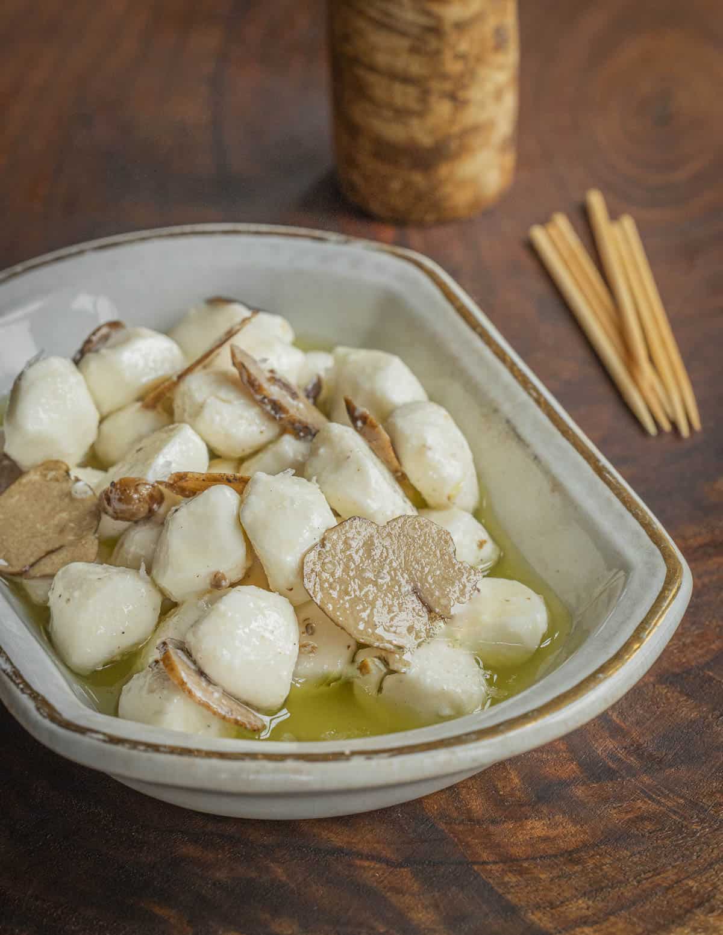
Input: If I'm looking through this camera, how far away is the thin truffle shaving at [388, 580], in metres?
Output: approximately 0.268 m
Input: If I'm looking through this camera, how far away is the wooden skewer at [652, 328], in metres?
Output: approximately 0.362 m
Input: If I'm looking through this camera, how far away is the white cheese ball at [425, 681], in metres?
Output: approximately 0.262 m
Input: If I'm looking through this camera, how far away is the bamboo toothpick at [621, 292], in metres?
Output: approximately 0.371 m
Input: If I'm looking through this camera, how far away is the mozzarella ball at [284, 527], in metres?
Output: approximately 0.266 m
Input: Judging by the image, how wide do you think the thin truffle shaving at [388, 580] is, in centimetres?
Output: approximately 2.9 cm
